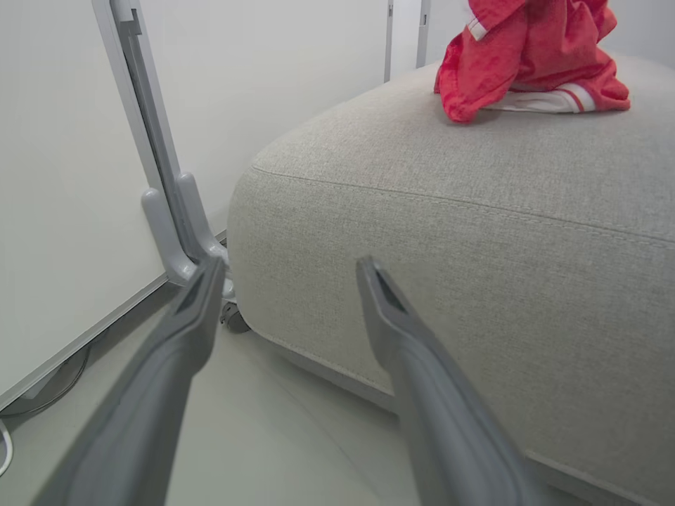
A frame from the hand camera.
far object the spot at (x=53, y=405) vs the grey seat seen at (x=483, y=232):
spot at (x=53, y=405)
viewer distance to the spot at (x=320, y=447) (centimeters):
45.3
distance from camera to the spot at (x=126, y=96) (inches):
18.8
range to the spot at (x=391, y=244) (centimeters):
29.4
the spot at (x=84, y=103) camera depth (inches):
16.7
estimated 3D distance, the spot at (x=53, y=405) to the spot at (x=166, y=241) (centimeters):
31.3
